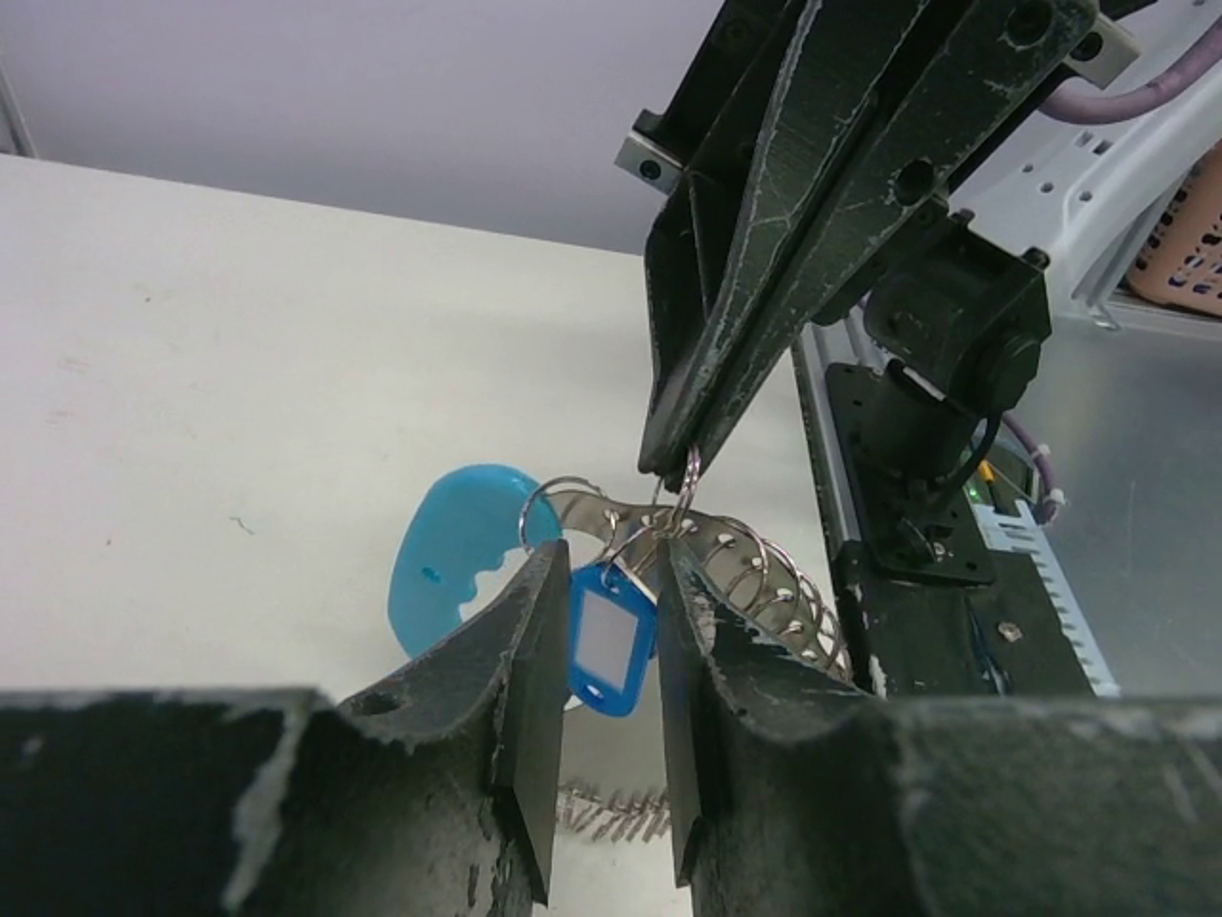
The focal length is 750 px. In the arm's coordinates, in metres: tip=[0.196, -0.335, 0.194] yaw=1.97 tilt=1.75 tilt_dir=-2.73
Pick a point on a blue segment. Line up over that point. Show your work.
Blue segment: at (600, 581)
Spot straight below the gripper: (604, 600)
Offset right in the image ≈ -0.001 m
Offset up in the image ≈ 0.004 m
Image right, in the arm's axes = (cos(yaw), sin(yaw)) = (cos(1.97), sin(1.97)) = (-0.389, 0.921)
Image up, in the arm's axes = (-sin(yaw), cos(yaw)) = (-0.921, -0.389)
Move = offset right × image right + offset up × image up = -0.001 × (-0.389, 0.921) + 0.004 × (-0.921, -0.389) = (-0.003, -0.002) m
Goal = tip + move = (0.196, -0.335) + (-0.003, -0.002) = (0.193, -0.337) m
Length of the move = √((-0.003)² + (-0.002)²) = 0.004 m
Lined up already (within 0.02 m)? 0.004 < 0.02, so yes
